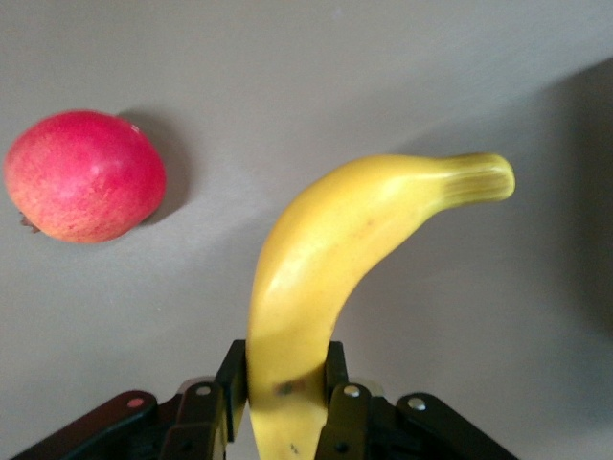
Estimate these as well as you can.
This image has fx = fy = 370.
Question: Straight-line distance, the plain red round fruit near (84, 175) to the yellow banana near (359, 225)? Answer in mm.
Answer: 145 mm.

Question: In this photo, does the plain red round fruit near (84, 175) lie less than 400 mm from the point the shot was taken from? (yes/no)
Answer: Yes.

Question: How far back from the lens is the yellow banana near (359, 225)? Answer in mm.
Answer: 124 mm.

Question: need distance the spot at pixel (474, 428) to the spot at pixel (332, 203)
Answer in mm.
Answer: 77 mm.

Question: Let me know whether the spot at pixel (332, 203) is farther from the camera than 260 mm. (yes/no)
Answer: No.

